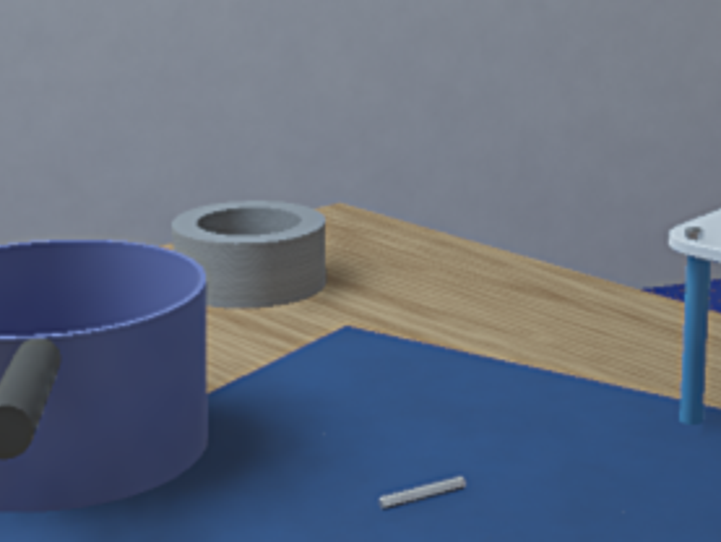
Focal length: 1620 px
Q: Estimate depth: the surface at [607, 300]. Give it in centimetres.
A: 114.2 cm
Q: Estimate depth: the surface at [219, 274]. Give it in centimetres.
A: 113.4 cm
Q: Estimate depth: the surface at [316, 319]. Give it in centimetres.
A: 111.5 cm
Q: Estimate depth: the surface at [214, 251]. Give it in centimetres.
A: 113.0 cm
